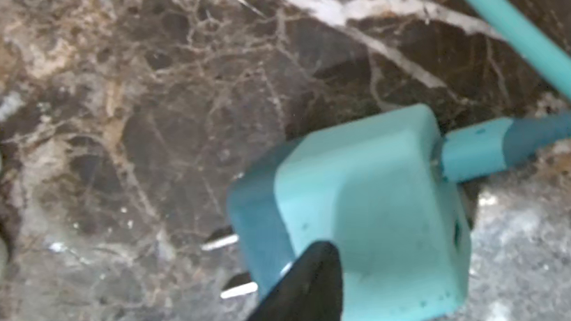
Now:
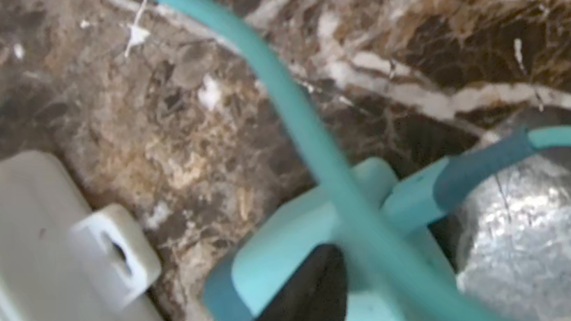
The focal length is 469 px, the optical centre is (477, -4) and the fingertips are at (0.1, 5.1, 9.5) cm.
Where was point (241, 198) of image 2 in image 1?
[109, 92]
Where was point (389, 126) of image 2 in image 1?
[279, 28]
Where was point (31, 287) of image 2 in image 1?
out of view
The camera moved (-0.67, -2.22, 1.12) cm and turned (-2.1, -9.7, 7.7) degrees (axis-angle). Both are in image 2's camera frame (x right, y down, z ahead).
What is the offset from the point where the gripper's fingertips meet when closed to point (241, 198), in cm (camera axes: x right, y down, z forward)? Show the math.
Same point in image 1: (109, 92)
Lens distortion: small, but non-square pixels can throw off triangulation
Estimated depth ≈ 13.4 cm
Right of the camera ≈ -6.8 cm
Down from the camera ≈ 5.4 cm
Offset = (right, down, depth) − fingertips = (-6.8, 5.4, 13.4) − (0.1, 5.1, 9.5) = (-6.9, 0.3, 3.9) cm
Between the fingers? no
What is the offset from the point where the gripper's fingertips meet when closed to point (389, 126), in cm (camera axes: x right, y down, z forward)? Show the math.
Same point in image 1: (279, 28)
Lens distortion: small
Corrected for the turn = (279, 28) rotated by (2.1, 9.7, -7.7) degrees = (372, 29)
Parallax in y = 29 − 126 = -97 px
Pixels from centre = 29 − (-4) = 33 px
Depth = (focal length × move down − pixels from centre × move ahead) ÷ parallax = (469 × (-2.22) − 33 × 1.12) ÷ (-97) = (-1041.18 − 36.96) ÷ (-97) = -1078.14 ÷ (-97) = 11.1 cm
Right of the camera ≈ -2.1 cm
Down from the camera ≈ 2.9 cm
Offset = (right, down, depth) − fingertips = (-2.1, 2.9, 11.1) − (0.1, 5.1, 9.5) = (-2.2, -2.2, 1.6) cm
Between the fingers? no
